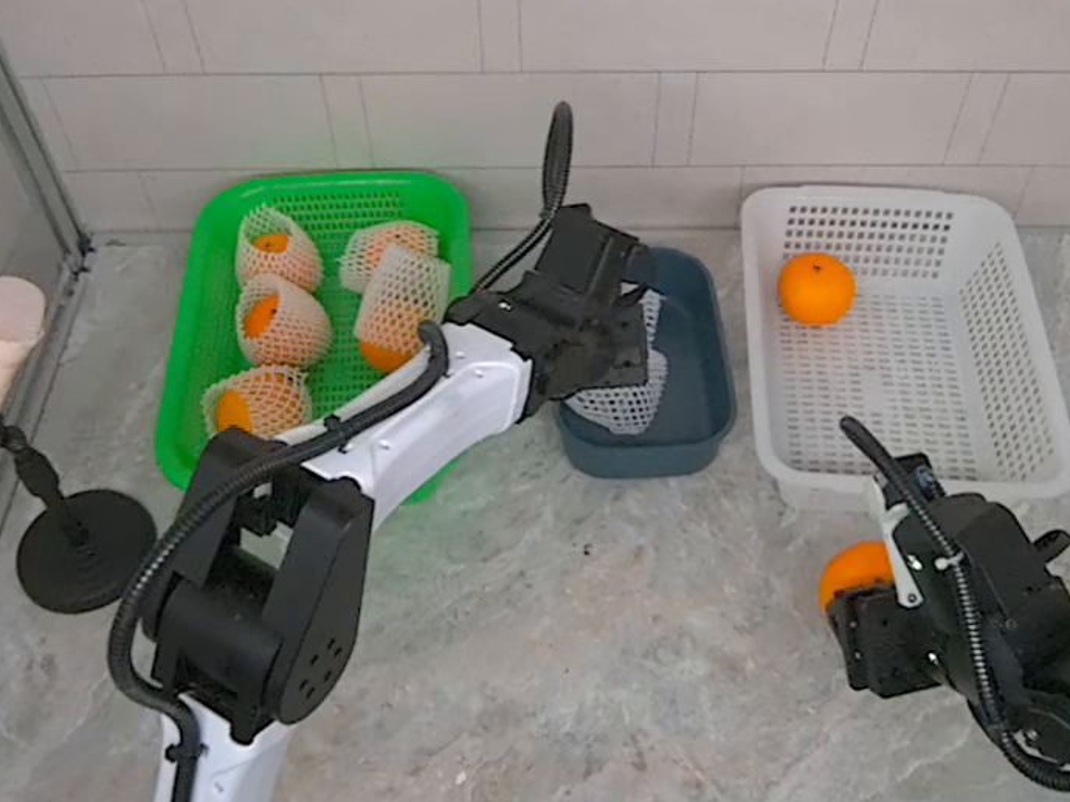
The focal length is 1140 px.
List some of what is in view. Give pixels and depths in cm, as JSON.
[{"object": "orange front right", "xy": [816, 289], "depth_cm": 112.2}, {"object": "beige microphone", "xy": [3, 315], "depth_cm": 76.3}]
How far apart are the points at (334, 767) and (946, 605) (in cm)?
48.7
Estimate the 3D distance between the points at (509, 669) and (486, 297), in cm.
33.9
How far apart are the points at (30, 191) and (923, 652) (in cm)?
97.8
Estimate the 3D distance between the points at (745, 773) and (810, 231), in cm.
52.9
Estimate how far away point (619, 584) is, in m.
0.970
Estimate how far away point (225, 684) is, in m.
0.565
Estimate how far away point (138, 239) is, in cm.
123.6
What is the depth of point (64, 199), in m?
1.204
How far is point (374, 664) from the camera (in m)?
0.917
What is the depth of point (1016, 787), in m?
0.861
